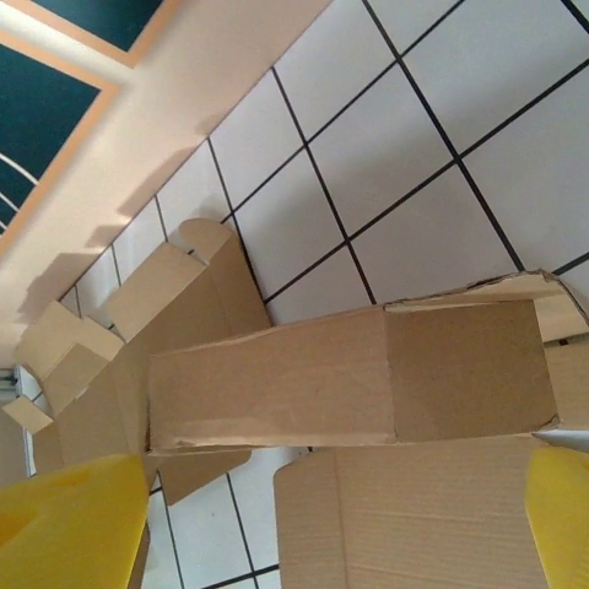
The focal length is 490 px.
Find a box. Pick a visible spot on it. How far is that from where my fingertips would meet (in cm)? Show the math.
Where the fingertips would meet: pixel (333, 478), depth: about 9.3 cm
Box: pixel (509, 355), depth: about 17.5 cm
Forward = object depth - fingertip depth = 17.5 - 9.3 = 8.2 cm
Right of the fingertips: about 6.6 cm
Down from the fingertips: about -1.4 cm
Straight-line distance = sqrt(forward^2 + right^2 + down^2) = sqrt(8.2^2 + 6.6^2 + (-1.4)^2) = 10.6 cm
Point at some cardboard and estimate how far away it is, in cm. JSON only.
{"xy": [419, 515], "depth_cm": 31.3}
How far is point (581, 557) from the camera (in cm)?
7.5
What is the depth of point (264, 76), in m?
0.45
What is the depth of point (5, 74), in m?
0.37
